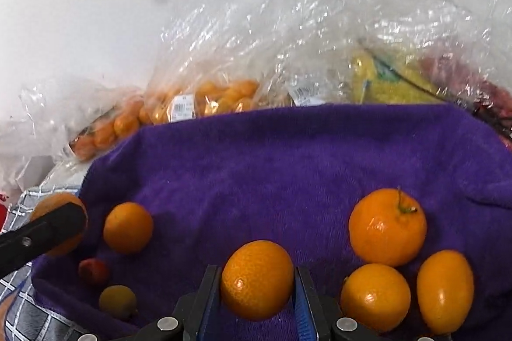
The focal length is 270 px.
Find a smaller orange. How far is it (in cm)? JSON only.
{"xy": [258, 279], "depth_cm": 10.4}
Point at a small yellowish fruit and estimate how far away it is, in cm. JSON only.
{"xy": [117, 302], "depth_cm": 14.5}
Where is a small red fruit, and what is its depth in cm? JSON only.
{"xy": [94, 271], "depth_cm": 16.8}
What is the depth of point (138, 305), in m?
0.158
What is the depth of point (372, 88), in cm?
22.1
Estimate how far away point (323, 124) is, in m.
0.218
